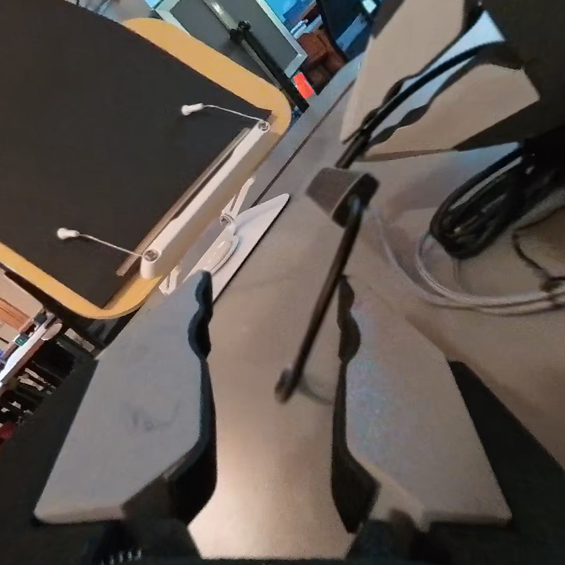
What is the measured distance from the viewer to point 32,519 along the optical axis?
0.06 meters

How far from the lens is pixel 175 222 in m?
0.39

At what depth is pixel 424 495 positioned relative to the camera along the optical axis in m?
0.06

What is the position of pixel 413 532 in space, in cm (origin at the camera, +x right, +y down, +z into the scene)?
(2.1, 4.0, 6.1)

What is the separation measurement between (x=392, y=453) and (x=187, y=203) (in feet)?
1.23

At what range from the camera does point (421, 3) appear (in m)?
0.17

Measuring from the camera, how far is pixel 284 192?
0.57 m

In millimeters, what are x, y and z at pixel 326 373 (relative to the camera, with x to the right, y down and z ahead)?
(26, 54, 234)

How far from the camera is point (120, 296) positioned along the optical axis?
0.37 m

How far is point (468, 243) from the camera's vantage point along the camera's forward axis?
0.726ft

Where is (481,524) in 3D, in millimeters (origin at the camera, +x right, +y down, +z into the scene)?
(30, 37, 59)

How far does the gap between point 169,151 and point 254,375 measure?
0.27 metres

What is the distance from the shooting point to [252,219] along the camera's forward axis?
0.57 metres

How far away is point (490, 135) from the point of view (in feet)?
0.60
